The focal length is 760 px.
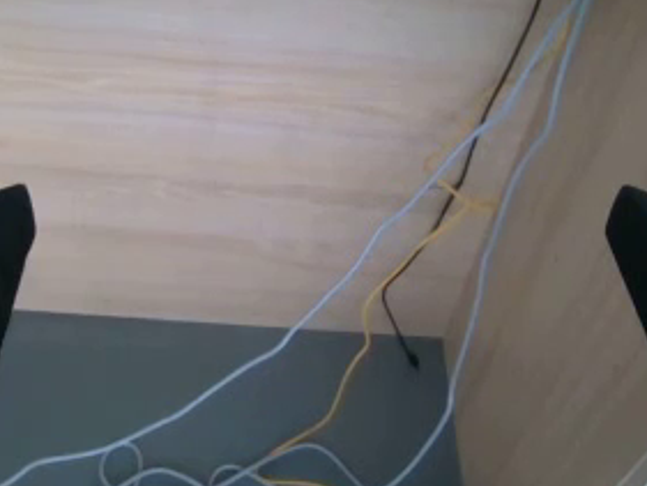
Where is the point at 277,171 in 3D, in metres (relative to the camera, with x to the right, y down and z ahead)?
(-0.062, -0.093, 1.030)

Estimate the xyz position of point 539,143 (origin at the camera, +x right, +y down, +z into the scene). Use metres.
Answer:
(0.257, -0.117, 0.943)

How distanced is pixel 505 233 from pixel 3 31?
0.67 metres

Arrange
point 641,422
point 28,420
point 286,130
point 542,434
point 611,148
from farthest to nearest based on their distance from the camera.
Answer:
point 28,420, point 286,130, point 542,434, point 611,148, point 641,422

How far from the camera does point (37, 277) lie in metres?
1.17

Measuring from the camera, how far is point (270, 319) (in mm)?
1252

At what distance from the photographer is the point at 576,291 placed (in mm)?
832

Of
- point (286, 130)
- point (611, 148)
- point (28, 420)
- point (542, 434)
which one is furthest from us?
point (28, 420)

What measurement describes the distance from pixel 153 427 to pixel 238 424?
125 millimetres

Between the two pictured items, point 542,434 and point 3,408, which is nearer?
point 542,434

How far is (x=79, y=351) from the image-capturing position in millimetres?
1182

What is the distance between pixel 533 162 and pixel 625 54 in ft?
0.71

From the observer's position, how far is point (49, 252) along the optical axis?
113.3cm

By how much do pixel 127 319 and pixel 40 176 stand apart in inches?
11.79

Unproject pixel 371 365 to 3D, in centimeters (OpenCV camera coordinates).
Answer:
(7.5, 19.5, 122.9)

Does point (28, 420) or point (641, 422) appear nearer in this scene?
point (641, 422)

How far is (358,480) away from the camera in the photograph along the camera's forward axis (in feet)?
3.65

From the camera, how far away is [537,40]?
879 millimetres

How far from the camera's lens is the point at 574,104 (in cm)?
85.9

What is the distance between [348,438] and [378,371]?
0.411ft

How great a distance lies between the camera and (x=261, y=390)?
1.18 meters

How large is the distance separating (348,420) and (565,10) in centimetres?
64.7
